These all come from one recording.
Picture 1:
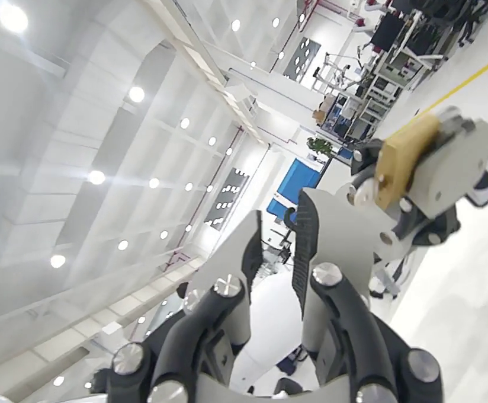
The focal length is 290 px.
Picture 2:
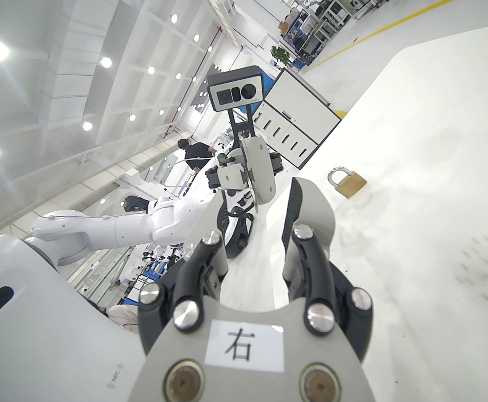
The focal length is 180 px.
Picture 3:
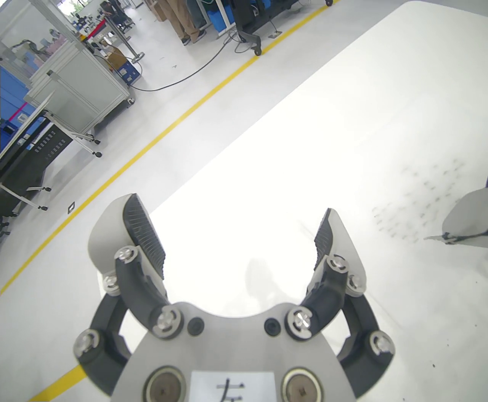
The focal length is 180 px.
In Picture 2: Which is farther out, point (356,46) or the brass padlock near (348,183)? point (356,46)
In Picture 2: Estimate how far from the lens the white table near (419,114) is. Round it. 0.3 m
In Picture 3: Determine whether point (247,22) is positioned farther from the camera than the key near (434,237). yes
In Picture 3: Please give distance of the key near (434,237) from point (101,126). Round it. 3.6 m
